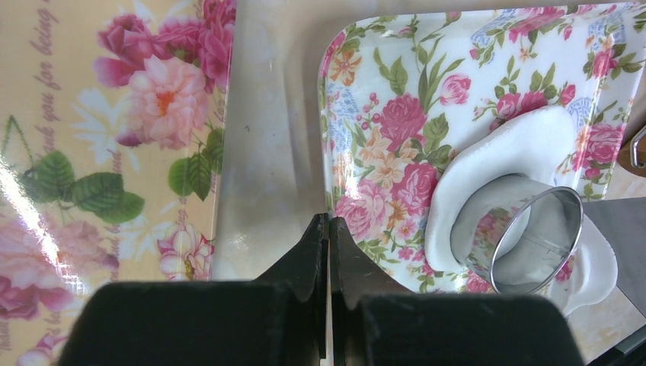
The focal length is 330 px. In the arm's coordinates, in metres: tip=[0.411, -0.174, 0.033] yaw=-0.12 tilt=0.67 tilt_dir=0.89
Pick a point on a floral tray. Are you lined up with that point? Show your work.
Floral tray: pixel (115, 72)
Going straight down, the gripper lands at: (319, 216)
Error right in the picture ≈ -0.073 m
Error up in the picture ≈ 0.066 m
Picture right, in the arm's axes = (cos(yaw), sin(yaw)) = (cos(-0.12), sin(-0.12)) = (0.993, -0.120)
Picture up, in the arm's axes = (-sin(yaw), cos(yaw)) = (0.120, 0.993)
Move = error right * picture right + error up * picture up = -0.073 * (0.993, -0.120) + 0.066 * (0.120, 0.993) = (-0.065, 0.074) m
New position = tip + move = (0.411, -0.174) + (-0.065, 0.074) = (0.346, -0.100) m
Distance to move = sqrt((-0.065)^2 + 0.074^2) = 0.098 m
Lined up (within 0.02 m)? 0.098 >= 0.02, so no
